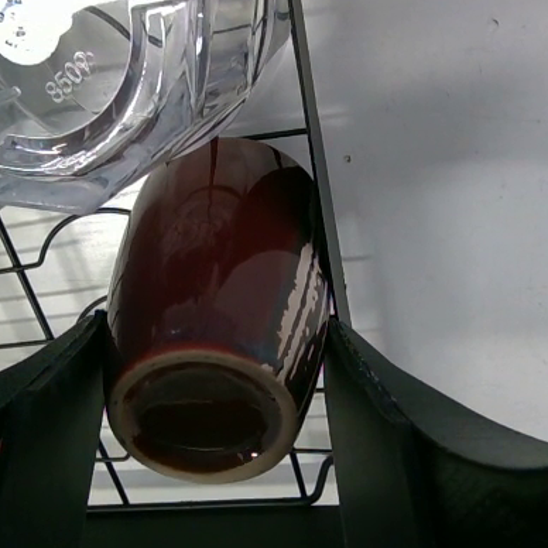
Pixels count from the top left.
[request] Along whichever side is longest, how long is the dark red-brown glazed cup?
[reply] around 95 millimetres
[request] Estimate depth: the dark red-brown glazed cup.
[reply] around 124 millimetres
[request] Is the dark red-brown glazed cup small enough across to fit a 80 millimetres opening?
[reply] yes
